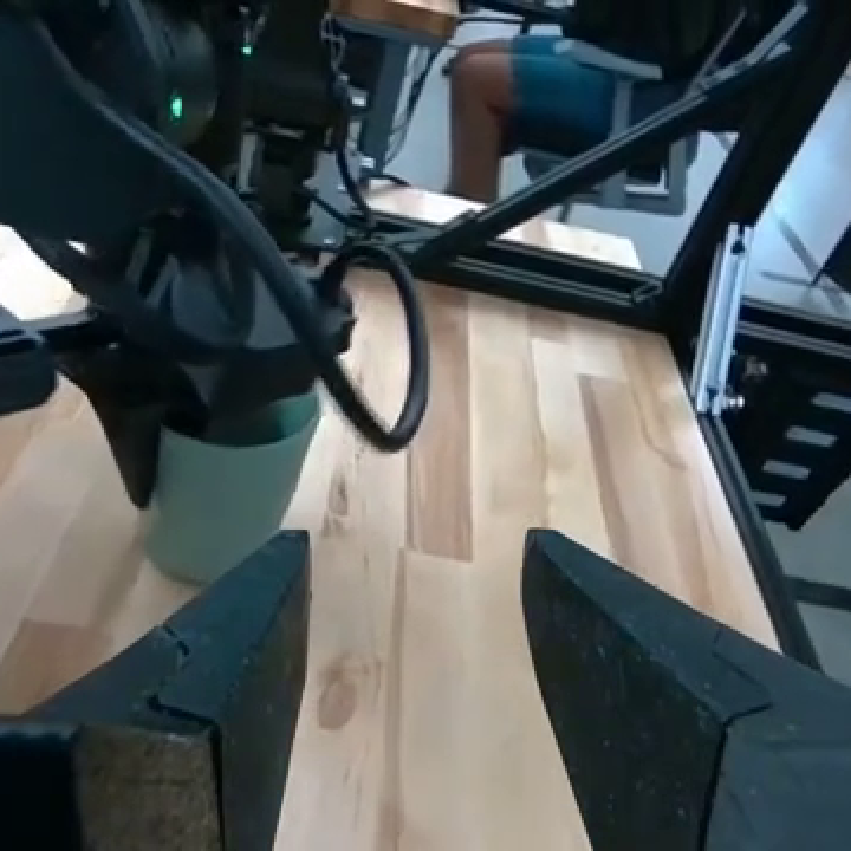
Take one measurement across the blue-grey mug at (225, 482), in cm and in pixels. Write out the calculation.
Real size: about 6.2 cm
Edges: (160, 472), (291, 494)
Size in pixels = sqrt((291 - 160)^2 + (494 - 472)^2) = 133 px
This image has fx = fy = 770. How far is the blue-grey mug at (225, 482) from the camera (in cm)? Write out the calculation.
Distance = focal length * real size / size in pixels = 770 * 6.2 / 133 = 35.9 cm
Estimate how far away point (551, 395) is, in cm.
58.3
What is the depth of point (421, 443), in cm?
51.3
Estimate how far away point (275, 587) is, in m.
0.08
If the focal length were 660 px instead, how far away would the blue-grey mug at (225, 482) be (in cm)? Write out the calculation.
Distance = focal length * real size / size in pixels = 660 * 6.2 / 133 = 30.8 cm
